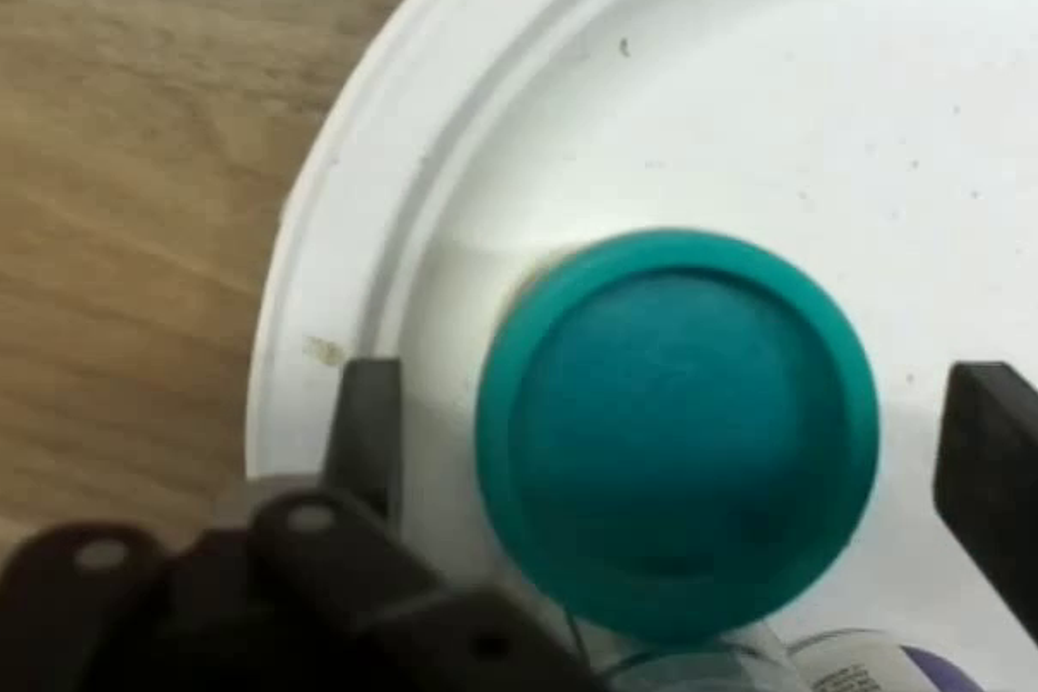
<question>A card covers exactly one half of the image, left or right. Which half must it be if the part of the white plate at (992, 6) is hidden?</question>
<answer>right</answer>
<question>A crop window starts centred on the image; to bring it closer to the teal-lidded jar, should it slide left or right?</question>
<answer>right</answer>
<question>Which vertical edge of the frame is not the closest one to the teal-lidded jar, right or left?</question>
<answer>left</answer>
